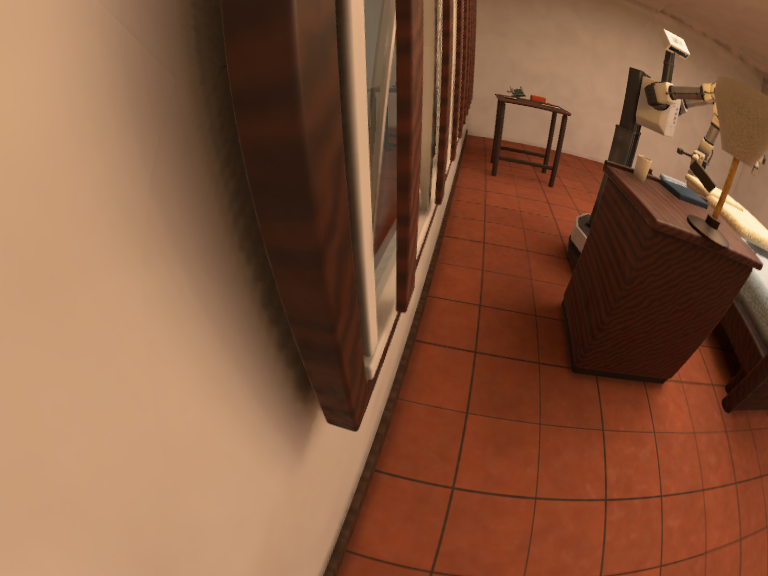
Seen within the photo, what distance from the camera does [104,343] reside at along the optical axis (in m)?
0.110

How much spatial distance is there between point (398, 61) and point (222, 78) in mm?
128

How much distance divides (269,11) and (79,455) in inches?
9.32

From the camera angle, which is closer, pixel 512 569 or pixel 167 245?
pixel 167 245

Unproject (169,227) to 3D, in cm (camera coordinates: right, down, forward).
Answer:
(-12.3, -3.5, 14.6)

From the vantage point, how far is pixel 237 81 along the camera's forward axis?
118mm

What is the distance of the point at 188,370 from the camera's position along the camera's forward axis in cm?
17.6

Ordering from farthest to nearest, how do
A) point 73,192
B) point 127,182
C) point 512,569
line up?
point 512,569 > point 127,182 > point 73,192

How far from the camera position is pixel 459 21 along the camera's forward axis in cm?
53.9

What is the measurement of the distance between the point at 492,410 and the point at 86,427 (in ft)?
3.930

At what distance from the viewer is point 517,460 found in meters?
0.907

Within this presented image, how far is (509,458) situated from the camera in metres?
0.917

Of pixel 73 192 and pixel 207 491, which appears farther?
pixel 207 491

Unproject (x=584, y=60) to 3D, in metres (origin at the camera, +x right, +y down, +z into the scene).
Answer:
(2.864, -3.249, 2.892)

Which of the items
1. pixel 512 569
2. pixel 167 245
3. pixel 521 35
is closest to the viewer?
pixel 167 245

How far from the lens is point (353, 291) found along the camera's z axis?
249 mm

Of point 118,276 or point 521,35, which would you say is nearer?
point 118,276

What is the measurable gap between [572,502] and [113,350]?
1.245m

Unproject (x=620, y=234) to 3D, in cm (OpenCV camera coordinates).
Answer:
(85.9, -19.4, 88.1)

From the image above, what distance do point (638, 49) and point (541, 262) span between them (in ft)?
14.101

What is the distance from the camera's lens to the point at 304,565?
444 mm

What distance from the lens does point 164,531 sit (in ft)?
0.451

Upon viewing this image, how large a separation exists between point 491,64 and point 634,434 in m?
4.629
